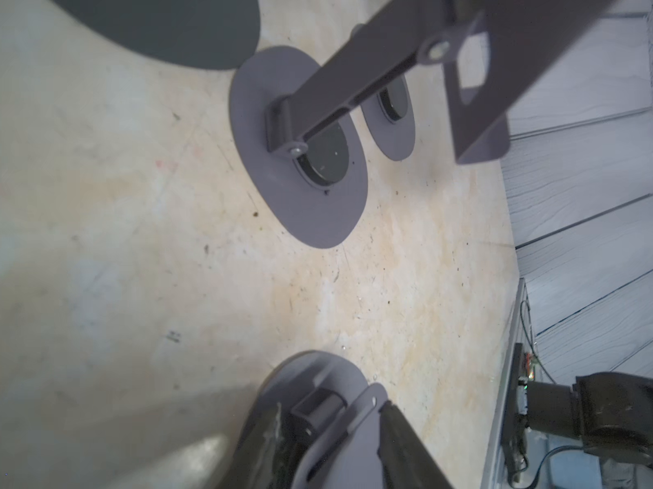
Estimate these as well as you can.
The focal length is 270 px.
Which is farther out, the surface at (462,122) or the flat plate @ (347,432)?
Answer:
The flat plate @ (347,432)
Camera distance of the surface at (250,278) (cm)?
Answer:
9.7 centimetres
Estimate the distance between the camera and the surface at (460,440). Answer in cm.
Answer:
23.6 centimetres
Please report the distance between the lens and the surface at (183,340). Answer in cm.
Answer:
7.8 centimetres
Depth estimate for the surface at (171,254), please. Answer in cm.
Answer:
7.8 centimetres
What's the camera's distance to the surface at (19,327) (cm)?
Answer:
5.5 centimetres
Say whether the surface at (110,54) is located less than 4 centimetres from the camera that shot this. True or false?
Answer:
False
